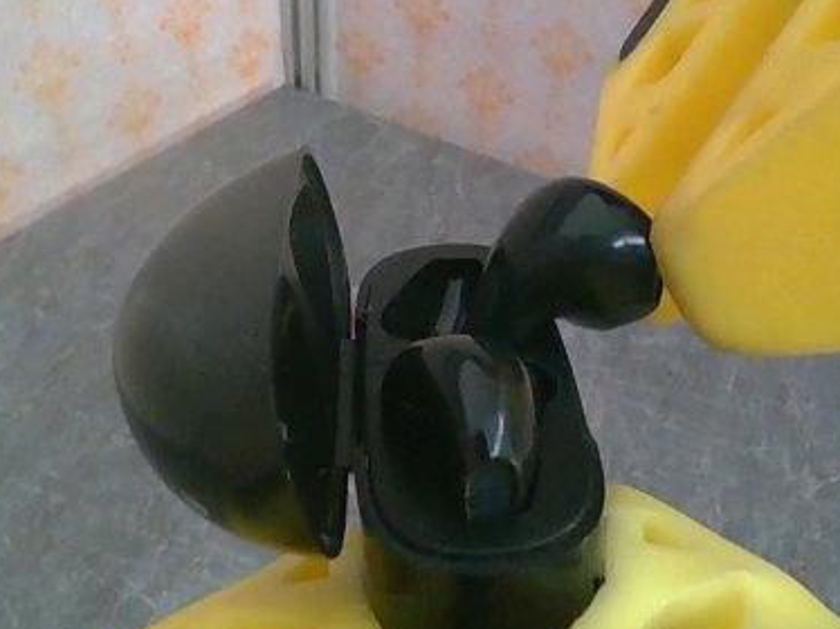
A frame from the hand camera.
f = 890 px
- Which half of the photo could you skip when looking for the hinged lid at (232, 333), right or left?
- Right.
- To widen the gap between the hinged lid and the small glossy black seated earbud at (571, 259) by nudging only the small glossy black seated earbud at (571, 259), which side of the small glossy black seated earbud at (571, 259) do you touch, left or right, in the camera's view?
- Left.
